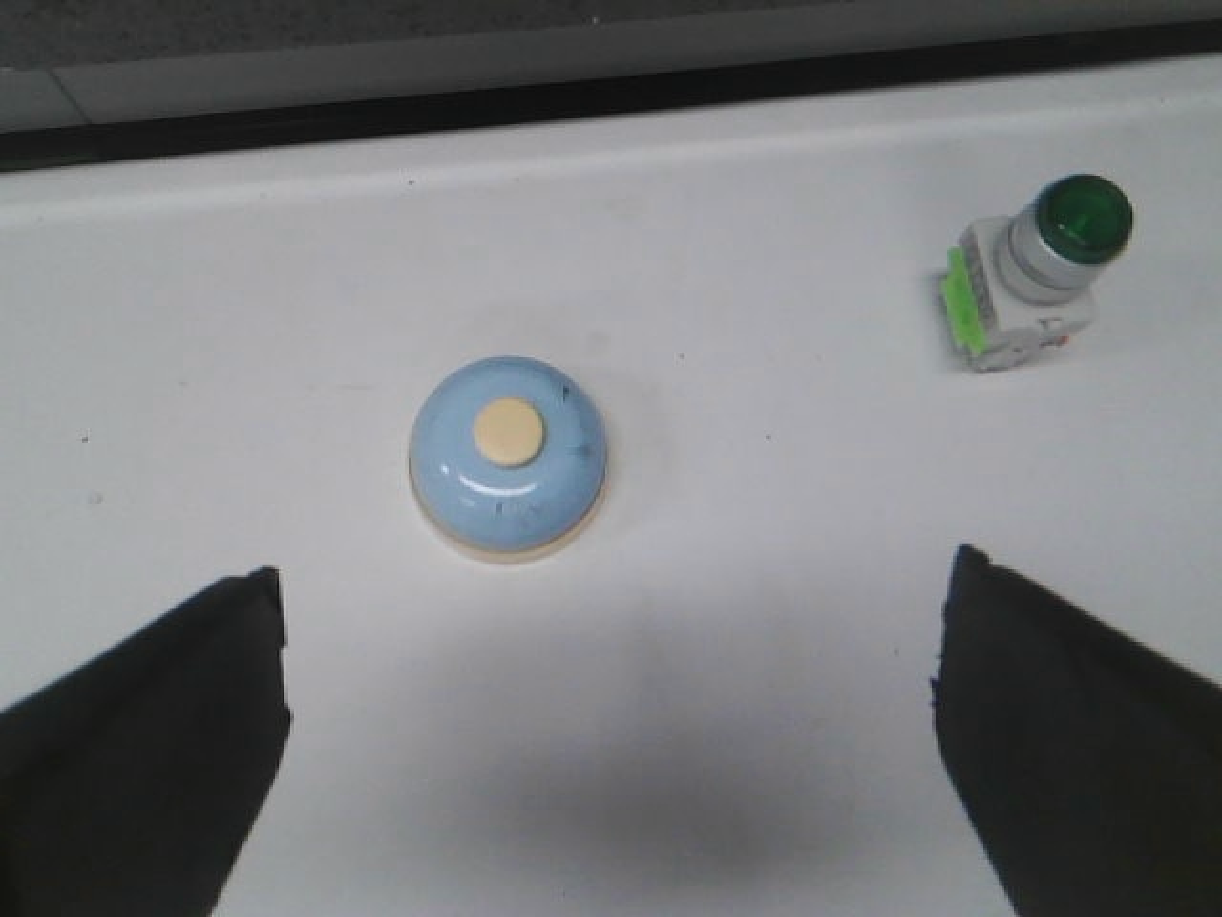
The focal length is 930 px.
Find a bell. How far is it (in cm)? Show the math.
Pixel: (508, 461)
Edge pixels: (507, 358), (507, 560)
Apparent size = 560 - 358 = 202 px
Actual size ≈ 6.2 cm
Distance = focal length · actual size / apparent size = 930 · 6.2 / 202 = 28.5 cm
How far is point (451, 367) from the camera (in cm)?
31.4
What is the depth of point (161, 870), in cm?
8.3
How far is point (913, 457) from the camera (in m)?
0.315
